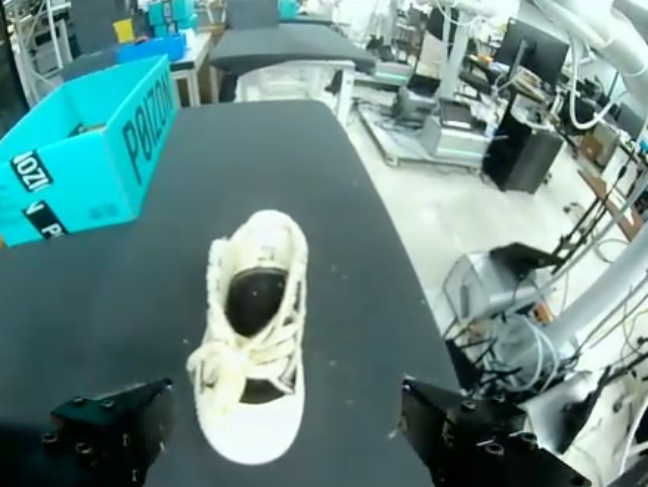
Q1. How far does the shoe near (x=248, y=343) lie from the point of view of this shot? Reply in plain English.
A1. I'd say 0.221 m.

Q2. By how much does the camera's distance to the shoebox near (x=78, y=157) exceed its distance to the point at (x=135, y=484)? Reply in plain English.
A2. by 0.234 m

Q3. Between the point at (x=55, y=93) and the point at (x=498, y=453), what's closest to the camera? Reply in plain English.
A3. The closer one is the point at (x=498, y=453).

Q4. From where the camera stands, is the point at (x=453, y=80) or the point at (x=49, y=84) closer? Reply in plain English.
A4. The point at (x=49, y=84).

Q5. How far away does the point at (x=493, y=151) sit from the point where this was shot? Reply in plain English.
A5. It's about 1.979 m away.

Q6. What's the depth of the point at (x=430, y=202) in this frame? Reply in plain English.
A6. About 1.772 m from the camera.

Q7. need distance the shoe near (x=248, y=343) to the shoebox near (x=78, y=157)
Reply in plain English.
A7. Close to 0.312 m.

